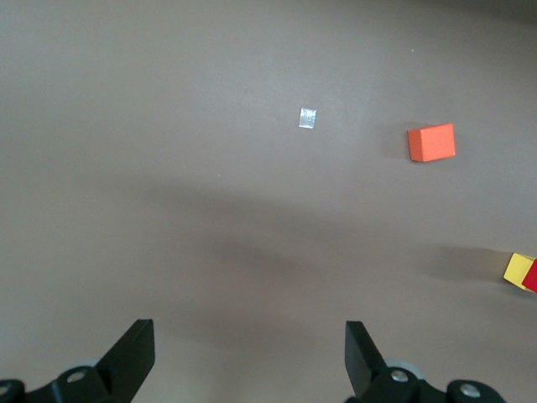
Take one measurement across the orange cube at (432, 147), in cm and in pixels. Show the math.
Real span ≈ 5.3 cm
Opposite edges: (429, 126), (434, 160)
Span in pixels = √((434 − 429)² + (160 − 126)²) = 34 px
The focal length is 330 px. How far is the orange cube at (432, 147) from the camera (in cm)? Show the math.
Distance = focal length × real span ÷ span in pixels = 330 × 5.3 ÷ 34 = 51.4 cm
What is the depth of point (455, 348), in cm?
60.3
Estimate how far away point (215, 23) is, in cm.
50.0
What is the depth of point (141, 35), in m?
0.50
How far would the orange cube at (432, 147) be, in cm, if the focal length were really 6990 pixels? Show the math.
Distance = focal length × real span ÷ span in pixels = 6990 × 5.3 ÷ 34 = 1089.6 cm
